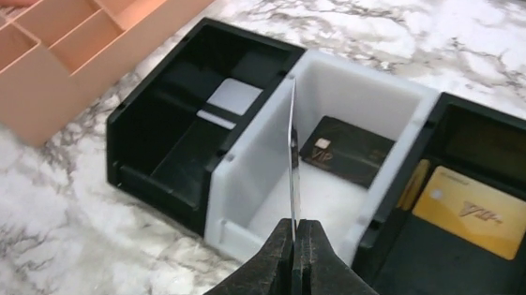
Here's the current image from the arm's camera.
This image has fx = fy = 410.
**Question:** Exercise: find the lateral displacement from the fingertips to the card near <462, 206>. (Unit: meters) Roughly is fine.
**Answer:** Right: 0.13 metres.

**Question:** Would the hand remain short of the card near <462, 206> following a 0.3 metres forward move along its axis? Return a boolean.
**Answer:** False

